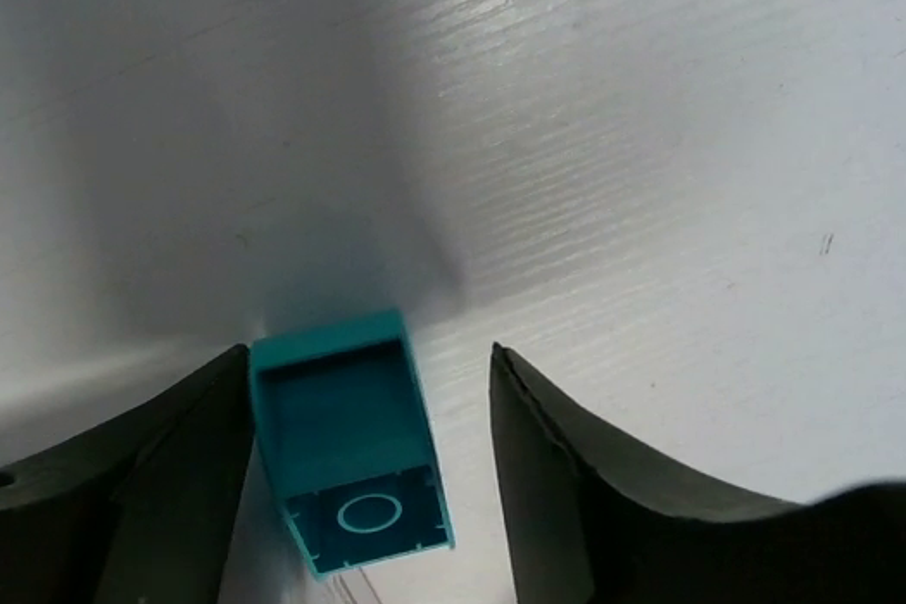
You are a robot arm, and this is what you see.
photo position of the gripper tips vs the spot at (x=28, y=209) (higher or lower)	lower
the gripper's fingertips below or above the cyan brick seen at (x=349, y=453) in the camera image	above
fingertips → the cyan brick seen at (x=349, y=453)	1in
